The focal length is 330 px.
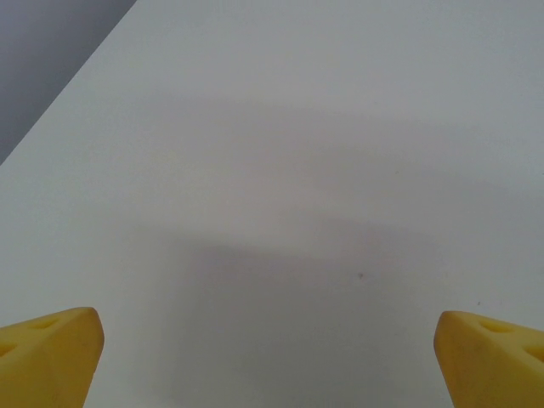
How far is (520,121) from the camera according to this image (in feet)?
0.619

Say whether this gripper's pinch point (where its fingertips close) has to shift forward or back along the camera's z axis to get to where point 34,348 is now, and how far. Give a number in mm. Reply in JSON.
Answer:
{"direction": "back", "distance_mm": 25}

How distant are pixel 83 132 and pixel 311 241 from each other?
173 millimetres

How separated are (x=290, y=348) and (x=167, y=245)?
0.082 m

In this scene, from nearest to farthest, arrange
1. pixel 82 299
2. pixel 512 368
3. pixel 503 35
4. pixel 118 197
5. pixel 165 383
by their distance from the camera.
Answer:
pixel 512 368 → pixel 165 383 → pixel 82 299 → pixel 118 197 → pixel 503 35

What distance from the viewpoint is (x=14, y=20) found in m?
0.260

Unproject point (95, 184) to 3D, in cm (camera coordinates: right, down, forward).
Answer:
(-10.6, -1.2, 20.3)

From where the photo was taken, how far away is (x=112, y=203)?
194 millimetres

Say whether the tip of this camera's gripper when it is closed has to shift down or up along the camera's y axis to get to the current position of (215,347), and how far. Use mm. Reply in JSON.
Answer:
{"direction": "down", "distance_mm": 30}

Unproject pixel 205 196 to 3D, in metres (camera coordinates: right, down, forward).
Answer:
(-0.036, -0.004, 0.189)

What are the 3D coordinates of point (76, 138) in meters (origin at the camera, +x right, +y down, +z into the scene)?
(-0.131, -0.045, 0.224)

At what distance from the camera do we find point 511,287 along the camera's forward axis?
147 millimetres

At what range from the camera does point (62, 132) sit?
0.228 metres

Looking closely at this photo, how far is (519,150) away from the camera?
0.180 metres

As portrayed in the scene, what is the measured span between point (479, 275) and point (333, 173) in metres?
0.086

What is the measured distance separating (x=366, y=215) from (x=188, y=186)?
10.1 centimetres

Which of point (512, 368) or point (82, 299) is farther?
point (82, 299)

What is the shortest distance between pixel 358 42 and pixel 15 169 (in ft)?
0.816

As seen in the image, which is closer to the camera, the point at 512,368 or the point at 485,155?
the point at 512,368

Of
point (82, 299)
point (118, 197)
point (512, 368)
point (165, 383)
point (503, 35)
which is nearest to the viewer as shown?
point (512, 368)

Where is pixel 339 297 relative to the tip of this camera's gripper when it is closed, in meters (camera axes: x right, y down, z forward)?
(0.031, 0.008, 0.061)

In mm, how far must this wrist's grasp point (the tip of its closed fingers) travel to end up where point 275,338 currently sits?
61

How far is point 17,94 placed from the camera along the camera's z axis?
10.25 inches

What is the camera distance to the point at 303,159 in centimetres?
19.3

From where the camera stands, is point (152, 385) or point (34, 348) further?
point (152, 385)

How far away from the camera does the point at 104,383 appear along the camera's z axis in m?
0.147

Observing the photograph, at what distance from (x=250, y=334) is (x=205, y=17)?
0.250 metres
